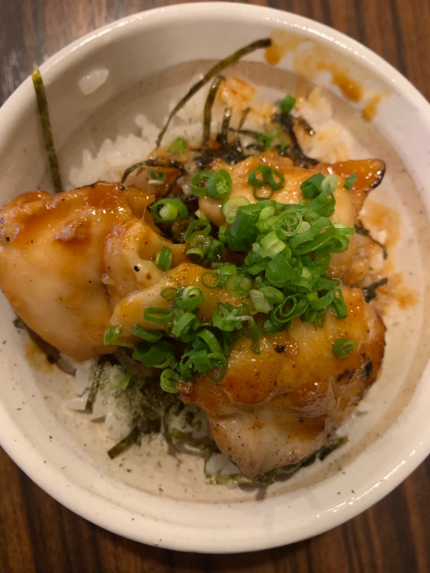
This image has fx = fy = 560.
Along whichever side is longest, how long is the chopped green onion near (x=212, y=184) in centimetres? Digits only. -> 1.2
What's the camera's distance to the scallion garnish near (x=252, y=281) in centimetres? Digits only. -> 14.7
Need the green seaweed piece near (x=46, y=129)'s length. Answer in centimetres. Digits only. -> 3.8
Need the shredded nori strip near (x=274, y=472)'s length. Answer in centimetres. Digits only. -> 4.5
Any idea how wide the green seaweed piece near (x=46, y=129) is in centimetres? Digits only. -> 0.3
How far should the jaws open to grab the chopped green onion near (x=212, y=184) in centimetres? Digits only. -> 0.8
